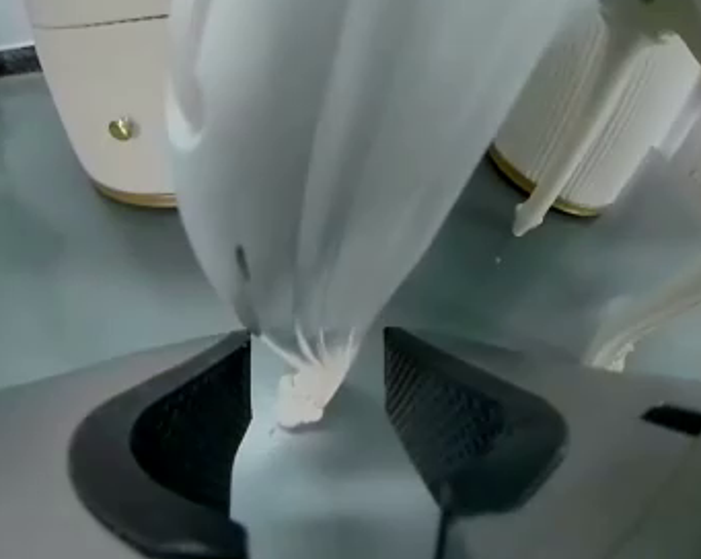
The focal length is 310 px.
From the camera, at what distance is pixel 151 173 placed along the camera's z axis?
0.314 m

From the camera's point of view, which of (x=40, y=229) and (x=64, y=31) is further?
(x=40, y=229)

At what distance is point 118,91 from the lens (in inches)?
8.66

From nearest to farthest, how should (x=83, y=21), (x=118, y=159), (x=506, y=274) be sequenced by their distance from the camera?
(x=83, y=21), (x=118, y=159), (x=506, y=274)

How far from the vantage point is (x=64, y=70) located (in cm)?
19.3

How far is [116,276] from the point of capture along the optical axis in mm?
319

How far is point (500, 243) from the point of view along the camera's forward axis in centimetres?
42.0

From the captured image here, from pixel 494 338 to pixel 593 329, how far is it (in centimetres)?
16.5

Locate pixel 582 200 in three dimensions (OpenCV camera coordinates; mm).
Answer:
(345, -95, 399)

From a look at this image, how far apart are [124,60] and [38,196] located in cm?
30.5

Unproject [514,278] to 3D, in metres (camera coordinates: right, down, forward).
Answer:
(0.218, 0.007, 0.403)

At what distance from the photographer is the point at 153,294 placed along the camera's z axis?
1.055 ft

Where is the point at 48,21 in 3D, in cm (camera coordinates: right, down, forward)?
(-29.3, -22.3, 14.5)

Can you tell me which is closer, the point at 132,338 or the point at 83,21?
the point at 83,21

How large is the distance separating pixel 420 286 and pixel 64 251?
455 mm

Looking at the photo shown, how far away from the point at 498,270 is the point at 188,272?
1.278 ft

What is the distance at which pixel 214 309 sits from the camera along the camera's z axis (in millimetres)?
332

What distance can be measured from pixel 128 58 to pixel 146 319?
0.273m

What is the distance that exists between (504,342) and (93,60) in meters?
0.542

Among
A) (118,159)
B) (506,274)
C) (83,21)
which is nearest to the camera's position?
(83,21)

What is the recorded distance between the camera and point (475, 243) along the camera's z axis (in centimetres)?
41.5

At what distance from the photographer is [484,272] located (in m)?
0.400
